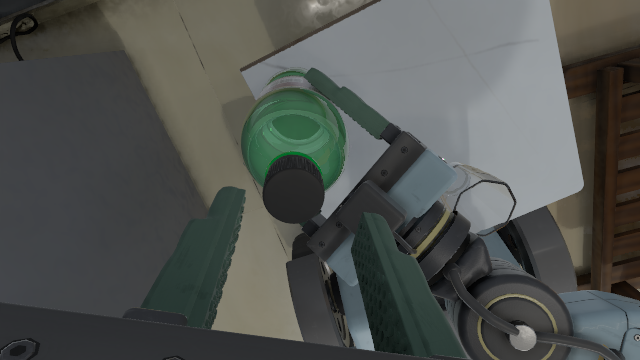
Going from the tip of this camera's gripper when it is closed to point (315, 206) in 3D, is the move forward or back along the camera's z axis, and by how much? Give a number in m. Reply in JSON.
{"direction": "forward", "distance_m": 0.026}

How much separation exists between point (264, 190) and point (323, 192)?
0.094 feet

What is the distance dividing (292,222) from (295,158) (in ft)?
0.106

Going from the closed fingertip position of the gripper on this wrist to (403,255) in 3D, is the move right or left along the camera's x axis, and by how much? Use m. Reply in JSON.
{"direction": "right", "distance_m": 0.037}

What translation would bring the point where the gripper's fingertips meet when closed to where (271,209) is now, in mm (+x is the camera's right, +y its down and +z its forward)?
(-16, -3, 25)

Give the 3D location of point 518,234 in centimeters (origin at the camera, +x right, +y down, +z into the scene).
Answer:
(39.6, 10.9, 71.2)

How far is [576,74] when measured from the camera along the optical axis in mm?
835

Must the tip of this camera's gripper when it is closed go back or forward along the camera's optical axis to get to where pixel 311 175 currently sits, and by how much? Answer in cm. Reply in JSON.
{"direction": "forward", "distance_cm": 1.9}

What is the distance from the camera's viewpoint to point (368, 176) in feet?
0.821

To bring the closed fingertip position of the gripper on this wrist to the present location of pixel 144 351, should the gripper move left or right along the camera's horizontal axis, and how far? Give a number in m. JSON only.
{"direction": "left", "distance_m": 0.018}

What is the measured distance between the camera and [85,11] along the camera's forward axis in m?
0.771

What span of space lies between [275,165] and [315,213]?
3.1 centimetres

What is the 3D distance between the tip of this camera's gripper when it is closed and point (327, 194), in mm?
335

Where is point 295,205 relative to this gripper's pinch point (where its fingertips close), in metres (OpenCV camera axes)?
(-0.004, -0.005, 0.025)

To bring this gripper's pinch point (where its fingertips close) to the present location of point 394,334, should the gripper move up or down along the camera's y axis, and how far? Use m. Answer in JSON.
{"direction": "down", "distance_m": 0.024}

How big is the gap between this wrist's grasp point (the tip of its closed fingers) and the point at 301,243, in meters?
0.692

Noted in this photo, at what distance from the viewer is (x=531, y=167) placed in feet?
1.597

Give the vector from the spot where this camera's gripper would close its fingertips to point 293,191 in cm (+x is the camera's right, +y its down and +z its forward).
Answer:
(-0.5, -1.2, 2.2)

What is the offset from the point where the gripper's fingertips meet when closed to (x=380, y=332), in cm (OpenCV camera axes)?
(2.6, 2.7, -4.7)

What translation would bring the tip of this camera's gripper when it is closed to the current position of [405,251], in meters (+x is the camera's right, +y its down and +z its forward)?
(0.065, 0.031, 0.088)
